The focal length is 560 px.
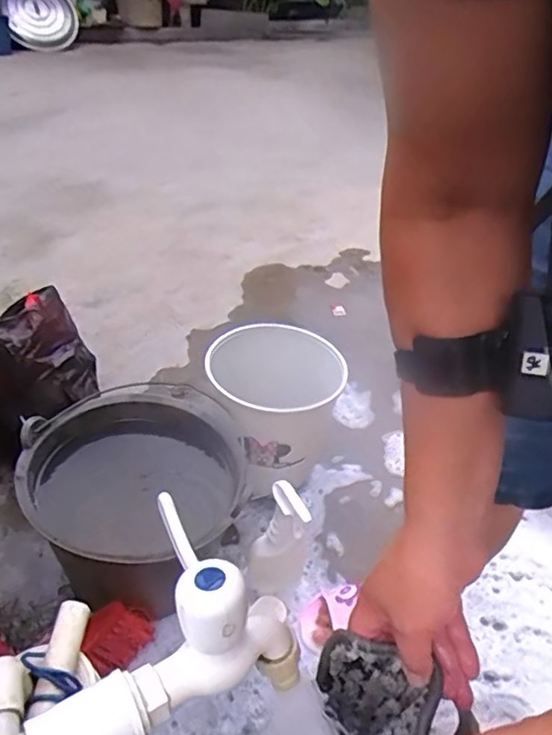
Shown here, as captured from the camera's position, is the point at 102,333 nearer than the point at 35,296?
No

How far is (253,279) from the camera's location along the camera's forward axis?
5.544 ft

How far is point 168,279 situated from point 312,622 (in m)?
1.058

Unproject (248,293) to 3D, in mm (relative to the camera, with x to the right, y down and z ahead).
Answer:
(-81, -215, 1630)

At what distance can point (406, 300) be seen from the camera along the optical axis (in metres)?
0.350

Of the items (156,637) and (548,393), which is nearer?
(548,393)

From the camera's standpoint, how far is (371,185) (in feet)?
6.985

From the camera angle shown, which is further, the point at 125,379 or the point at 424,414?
the point at 125,379

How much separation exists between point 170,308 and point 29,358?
1.969ft

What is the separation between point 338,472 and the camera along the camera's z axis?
3.718 feet

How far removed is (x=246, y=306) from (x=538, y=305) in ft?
4.272

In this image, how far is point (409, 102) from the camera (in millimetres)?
294

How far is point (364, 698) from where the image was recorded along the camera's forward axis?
42.2 centimetres

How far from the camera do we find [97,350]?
1.343 meters

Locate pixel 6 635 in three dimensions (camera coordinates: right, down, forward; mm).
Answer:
(-392, 390, 819)

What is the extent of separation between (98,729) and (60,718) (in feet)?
0.057

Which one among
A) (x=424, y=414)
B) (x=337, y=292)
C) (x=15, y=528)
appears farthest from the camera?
(x=337, y=292)

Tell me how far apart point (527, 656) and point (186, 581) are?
0.823 metres

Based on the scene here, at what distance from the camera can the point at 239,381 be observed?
95.5 centimetres

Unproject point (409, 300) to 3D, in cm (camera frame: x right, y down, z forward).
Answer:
(8.2, -4.1, 34.8)

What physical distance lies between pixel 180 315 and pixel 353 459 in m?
0.620

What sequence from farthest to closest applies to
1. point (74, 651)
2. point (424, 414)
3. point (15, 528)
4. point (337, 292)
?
point (337, 292), point (15, 528), point (74, 651), point (424, 414)

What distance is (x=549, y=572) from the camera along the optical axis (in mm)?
1000
